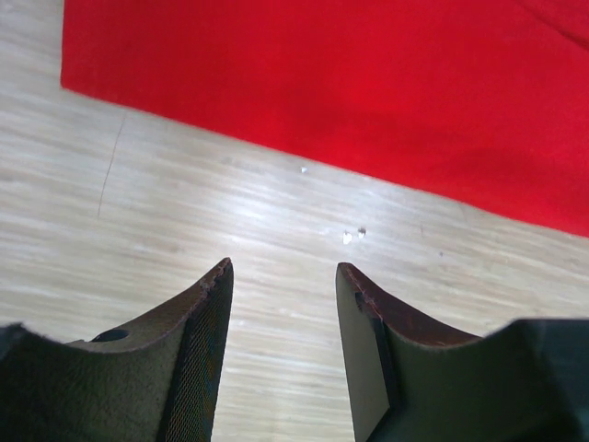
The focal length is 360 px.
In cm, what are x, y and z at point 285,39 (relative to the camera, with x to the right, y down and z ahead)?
(-0.5, -9.6, 18.7)

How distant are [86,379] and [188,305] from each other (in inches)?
1.95

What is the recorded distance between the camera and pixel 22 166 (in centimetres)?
20.2

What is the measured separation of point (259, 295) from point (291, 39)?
6.63 inches

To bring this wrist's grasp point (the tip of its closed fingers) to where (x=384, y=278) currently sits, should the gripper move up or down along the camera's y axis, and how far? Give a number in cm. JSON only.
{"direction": "down", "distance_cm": 2.3}

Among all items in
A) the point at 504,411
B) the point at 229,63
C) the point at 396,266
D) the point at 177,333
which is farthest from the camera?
the point at 396,266

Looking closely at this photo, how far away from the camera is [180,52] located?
185 millimetres

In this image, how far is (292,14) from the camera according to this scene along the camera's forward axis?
0.598 ft

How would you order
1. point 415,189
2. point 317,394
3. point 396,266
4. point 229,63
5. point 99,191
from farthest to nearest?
point 317,394 > point 396,266 > point 415,189 > point 99,191 > point 229,63

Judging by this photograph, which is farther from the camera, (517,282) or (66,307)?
(517,282)

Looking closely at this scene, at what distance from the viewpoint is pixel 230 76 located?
0.631ft

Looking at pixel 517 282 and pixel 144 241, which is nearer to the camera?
pixel 144 241

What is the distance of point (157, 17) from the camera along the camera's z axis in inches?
6.95

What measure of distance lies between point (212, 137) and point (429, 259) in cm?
17.5

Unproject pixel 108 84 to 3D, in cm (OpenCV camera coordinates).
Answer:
(-9.8, -7.3, 18.8)

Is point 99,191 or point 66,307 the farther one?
point 66,307

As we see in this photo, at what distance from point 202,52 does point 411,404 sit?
0.185 meters

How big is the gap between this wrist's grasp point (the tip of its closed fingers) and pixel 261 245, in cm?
9.7

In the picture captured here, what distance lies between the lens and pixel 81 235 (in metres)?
0.226

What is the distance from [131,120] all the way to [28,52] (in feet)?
0.179

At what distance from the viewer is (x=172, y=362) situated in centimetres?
6.9

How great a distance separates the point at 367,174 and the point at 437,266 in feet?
0.324

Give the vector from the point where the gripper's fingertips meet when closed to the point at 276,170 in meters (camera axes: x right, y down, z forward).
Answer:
(-0.008, -0.050, 0.073)

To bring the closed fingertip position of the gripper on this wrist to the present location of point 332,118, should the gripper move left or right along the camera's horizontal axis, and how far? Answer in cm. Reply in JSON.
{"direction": "right", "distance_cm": 2.5}

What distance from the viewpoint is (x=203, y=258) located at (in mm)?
244

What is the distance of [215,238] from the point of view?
0.781 ft

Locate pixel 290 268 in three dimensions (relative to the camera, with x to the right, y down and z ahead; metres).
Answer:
(-0.004, 0.032, 0.256)
